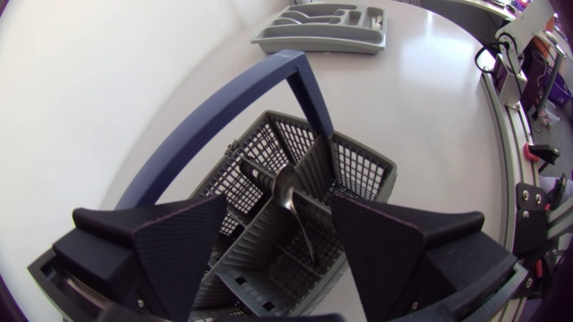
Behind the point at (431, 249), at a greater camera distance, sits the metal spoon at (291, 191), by thirteen centimetres.
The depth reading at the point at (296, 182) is eighteen centimetres.
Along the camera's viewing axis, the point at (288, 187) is seventeen centimetres out.
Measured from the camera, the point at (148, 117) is fifty-eight centimetres away.
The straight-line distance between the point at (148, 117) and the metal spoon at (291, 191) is sixty-two centimetres.
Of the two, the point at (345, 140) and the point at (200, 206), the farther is the point at (345, 140).
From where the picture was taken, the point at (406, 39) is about forty centimetres away.
